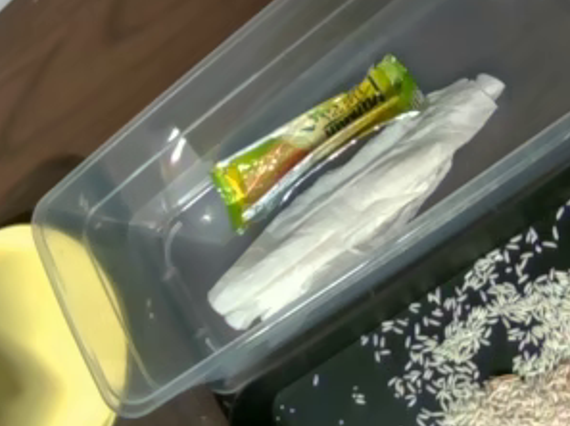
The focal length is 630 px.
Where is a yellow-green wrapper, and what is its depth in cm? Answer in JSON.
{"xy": [250, 183], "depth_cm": 38.0}
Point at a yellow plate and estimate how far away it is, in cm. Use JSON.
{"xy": [6, 375], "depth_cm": 46.3}
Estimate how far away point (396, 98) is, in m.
0.350
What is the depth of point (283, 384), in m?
0.380
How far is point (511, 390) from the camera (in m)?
0.330
